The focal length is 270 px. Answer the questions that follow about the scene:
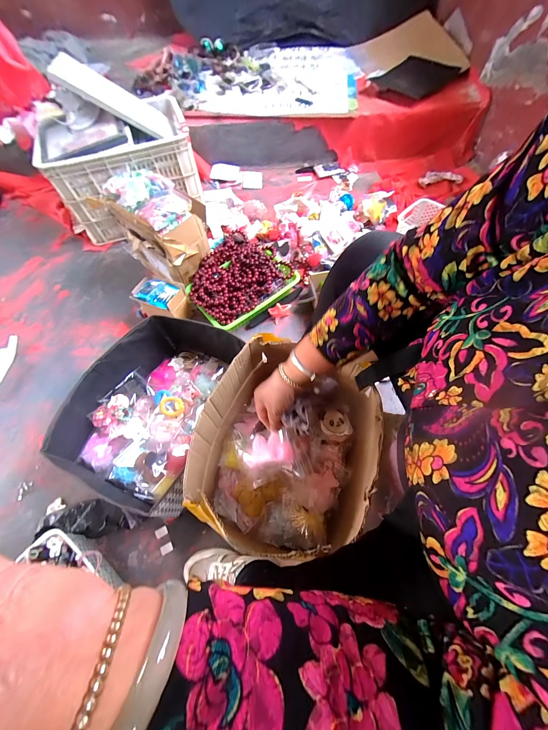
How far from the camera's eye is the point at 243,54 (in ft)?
5.201

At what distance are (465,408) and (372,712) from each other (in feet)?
0.604

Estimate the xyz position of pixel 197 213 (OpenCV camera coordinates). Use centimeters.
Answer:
(-23.4, -46.2, 83.5)

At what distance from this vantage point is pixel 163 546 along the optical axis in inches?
24.87

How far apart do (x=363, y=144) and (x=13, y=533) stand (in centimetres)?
186.6

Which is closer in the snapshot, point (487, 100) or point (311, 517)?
point (311, 517)

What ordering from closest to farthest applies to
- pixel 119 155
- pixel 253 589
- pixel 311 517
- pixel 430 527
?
pixel 253 589, pixel 430 527, pixel 311 517, pixel 119 155

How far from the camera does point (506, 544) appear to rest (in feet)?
0.503

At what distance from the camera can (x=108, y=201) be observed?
0.790m

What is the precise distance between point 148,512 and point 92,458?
0.731 feet

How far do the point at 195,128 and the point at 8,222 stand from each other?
100.6 cm

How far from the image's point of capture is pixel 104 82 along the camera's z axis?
1.014m

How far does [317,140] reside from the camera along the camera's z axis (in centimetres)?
127.9

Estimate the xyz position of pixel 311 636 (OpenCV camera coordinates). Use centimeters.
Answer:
(2.2, 15.8, 16.0)

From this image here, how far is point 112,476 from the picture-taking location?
604 mm

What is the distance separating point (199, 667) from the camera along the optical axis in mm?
130

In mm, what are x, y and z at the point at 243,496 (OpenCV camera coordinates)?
(-65, 279, 583)

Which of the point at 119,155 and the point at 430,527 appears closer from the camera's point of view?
the point at 430,527

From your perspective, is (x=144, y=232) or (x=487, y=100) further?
(x=487, y=100)

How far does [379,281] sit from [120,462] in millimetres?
627

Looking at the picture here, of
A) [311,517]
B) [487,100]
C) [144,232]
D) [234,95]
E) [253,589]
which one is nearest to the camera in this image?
[253,589]

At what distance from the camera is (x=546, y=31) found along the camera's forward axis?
3.061 feet

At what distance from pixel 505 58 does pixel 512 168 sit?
157.8 centimetres
